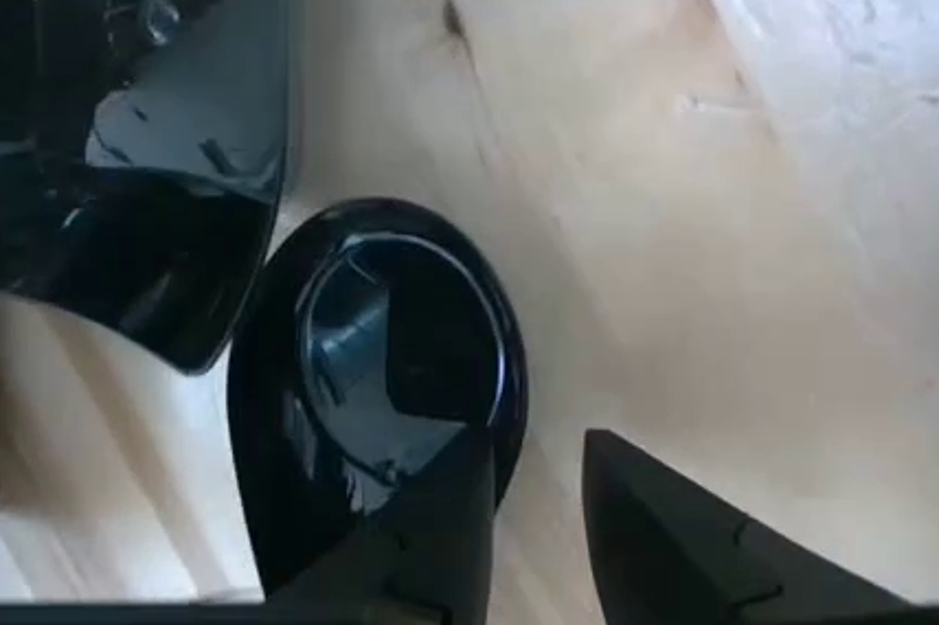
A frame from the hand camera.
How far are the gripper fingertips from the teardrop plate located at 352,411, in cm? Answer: Estimated at 3.2 cm.
